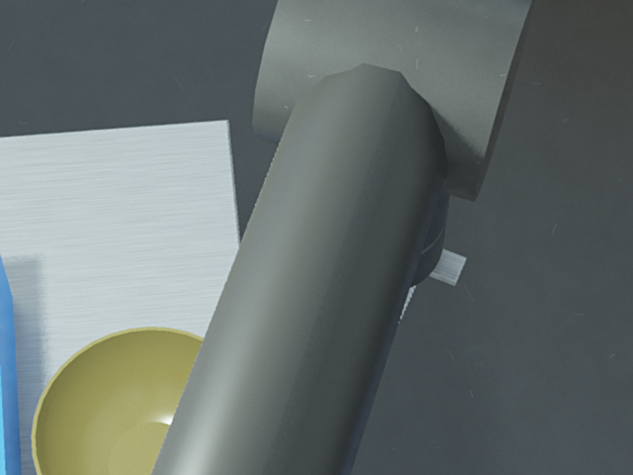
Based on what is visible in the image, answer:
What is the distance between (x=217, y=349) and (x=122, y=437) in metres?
0.756

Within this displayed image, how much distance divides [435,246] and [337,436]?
0.281 metres

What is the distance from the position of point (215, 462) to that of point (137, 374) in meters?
0.785

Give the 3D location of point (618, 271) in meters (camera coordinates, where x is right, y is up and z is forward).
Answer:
(0.419, -0.047, 2.535)

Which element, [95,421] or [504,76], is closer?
[504,76]

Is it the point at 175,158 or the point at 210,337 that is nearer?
the point at 210,337

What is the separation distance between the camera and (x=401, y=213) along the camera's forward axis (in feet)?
2.531

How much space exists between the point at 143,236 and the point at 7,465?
280mm

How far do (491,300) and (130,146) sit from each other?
101.3 centimetres

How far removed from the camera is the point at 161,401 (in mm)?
1476

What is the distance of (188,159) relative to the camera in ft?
5.218

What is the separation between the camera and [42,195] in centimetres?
157.1

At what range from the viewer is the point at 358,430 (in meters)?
0.734

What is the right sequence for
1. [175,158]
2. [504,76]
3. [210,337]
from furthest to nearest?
[175,158] > [504,76] > [210,337]

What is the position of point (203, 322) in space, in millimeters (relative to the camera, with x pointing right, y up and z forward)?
(-94, -70, 1520)

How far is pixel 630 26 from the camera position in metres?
2.723

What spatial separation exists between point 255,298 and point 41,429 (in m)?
0.709

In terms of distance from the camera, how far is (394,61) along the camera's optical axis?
2.625 feet

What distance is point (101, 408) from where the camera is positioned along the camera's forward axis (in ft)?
4.805

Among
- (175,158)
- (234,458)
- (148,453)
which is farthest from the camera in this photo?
(175,158)

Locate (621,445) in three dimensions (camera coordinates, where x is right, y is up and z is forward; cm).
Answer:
(40.4, -27.5, 241.7)

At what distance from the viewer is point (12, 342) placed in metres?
1.481

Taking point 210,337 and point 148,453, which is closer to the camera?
point 210,337
